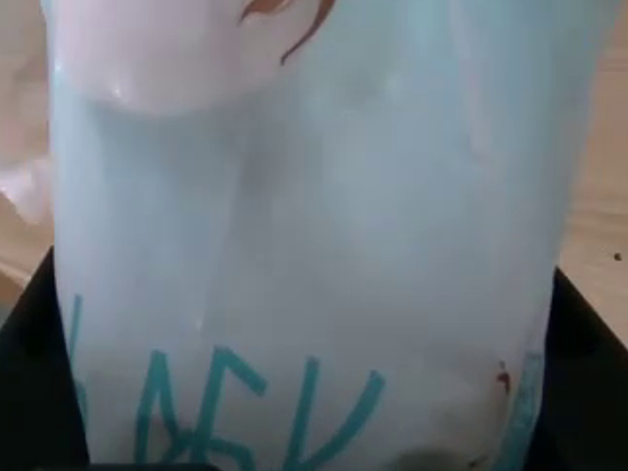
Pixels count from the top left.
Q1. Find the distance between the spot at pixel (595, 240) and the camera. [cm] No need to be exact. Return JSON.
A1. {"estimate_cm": 31}

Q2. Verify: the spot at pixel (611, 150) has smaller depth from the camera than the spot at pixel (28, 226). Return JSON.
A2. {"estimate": true}

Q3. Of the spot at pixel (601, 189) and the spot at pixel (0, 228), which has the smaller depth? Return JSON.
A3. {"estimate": "spot at pixel (601, 189)"}

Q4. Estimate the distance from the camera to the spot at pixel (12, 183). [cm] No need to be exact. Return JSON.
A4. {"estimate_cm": 42}

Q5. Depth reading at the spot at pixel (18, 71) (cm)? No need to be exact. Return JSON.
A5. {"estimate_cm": 44}

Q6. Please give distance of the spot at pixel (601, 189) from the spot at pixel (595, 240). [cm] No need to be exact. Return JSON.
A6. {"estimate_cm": 3}

